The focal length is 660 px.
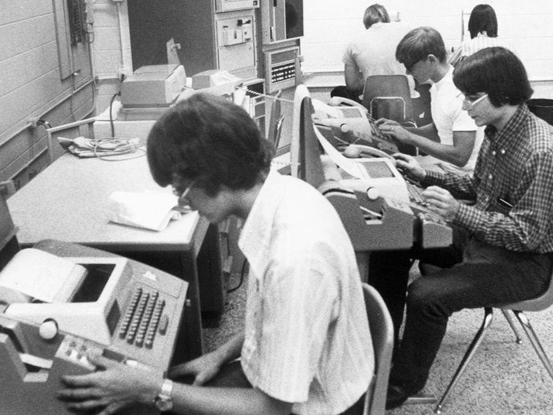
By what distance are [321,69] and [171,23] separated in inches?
92.0

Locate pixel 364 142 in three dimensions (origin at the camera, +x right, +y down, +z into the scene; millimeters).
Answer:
(379, -283, 2861)

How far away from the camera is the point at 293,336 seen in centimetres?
108

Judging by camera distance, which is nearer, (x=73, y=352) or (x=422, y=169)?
(x=73, y=352)

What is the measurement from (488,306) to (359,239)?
1.47 ft

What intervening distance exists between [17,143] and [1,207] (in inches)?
57.7

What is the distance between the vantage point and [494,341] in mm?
2657

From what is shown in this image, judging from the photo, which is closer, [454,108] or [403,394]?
[403,394]

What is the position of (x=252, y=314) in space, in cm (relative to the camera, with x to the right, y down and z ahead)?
(-5, 21, 130)

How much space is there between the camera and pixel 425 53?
2.95m

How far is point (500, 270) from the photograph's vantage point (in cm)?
203

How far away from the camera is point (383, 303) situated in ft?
4.15

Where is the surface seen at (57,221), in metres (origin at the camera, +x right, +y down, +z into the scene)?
(-0.66, 0.04, 1.97)

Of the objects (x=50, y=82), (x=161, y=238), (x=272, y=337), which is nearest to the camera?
(x=272, y=337)

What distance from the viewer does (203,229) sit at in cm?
230

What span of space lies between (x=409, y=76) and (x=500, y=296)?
231 centimetres

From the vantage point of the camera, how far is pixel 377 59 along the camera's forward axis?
452 centimetres

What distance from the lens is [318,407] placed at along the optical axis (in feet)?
4.01

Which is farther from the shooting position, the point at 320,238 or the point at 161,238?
the point at 161,238

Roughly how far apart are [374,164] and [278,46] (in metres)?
2.66

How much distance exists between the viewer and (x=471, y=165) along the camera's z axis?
282cm

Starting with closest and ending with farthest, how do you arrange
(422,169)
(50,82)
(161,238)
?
(161,238) < (422,169) < (50,82)

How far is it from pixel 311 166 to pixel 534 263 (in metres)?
0.75
